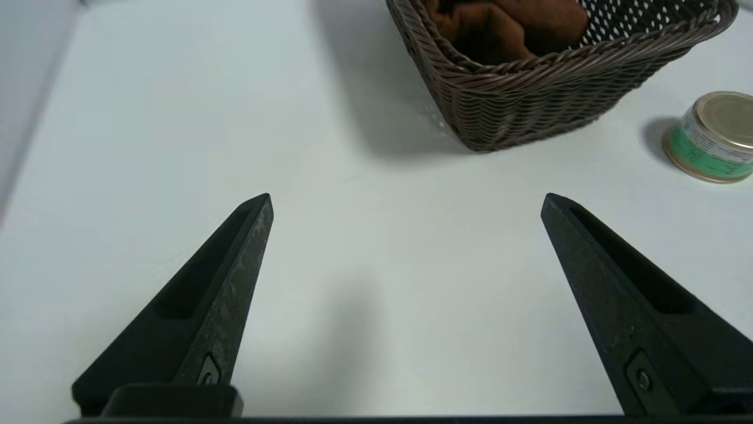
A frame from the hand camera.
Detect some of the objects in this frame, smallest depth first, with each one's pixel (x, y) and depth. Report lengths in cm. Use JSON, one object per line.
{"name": "brown wicker basket", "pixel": [489, 108], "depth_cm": 24.4}
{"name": "green tin can", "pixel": [712, 142], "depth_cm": 26.9}
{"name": "brown cloth", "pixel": [487, 32], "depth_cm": 28.6}

